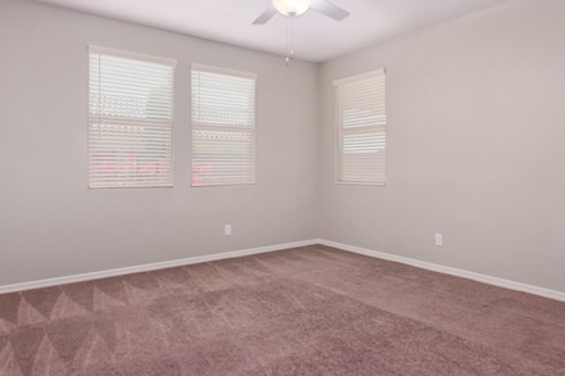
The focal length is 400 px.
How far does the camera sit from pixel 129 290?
3704mm

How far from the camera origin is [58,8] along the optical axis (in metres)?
3.79

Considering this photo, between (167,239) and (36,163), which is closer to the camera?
(36,163)

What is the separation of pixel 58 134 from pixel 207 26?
189 cm

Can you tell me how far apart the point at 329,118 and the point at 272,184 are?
4.19 ft

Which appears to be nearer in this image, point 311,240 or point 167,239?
point 167,239

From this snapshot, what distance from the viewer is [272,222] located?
544 cm

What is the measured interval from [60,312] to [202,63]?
3014 millimetres

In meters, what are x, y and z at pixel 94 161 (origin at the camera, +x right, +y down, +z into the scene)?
(-1.91, -0.28, 4.05)

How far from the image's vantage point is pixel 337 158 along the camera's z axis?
5580 millimetres

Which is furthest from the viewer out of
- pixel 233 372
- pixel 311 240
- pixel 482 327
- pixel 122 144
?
pixel 311 240

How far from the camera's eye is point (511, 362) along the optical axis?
2.30 metres

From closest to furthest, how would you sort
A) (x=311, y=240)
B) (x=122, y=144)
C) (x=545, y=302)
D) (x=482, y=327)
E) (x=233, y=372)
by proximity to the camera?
(x=233, y=372)
(x=482, y=327)
(x=545, y=302)
(x=122, y=144)
(x=311, y=240)

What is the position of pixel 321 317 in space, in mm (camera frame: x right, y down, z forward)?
(296, 970, 3037)

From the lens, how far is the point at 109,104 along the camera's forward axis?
162 inches

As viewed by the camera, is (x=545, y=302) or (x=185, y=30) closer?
(x=545, y=302)

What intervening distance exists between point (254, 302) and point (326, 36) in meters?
3.09

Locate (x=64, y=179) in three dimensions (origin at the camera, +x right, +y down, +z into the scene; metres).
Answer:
(-2.12, -0.10, 3.89)

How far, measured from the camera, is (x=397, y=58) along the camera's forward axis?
15.3 feet

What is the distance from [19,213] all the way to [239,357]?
261 cm

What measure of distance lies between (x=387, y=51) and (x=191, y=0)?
2445mm

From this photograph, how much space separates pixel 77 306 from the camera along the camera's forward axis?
3.29 m

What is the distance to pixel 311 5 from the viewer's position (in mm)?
2893
